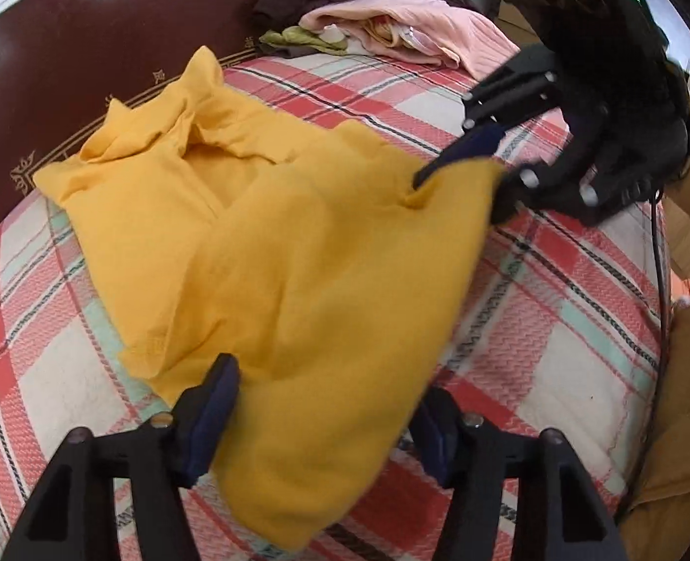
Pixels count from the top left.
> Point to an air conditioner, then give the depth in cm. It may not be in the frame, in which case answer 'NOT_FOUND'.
NOT_FOUND
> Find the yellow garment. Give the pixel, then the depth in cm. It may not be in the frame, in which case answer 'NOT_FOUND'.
(287, 251), 13 centimetres
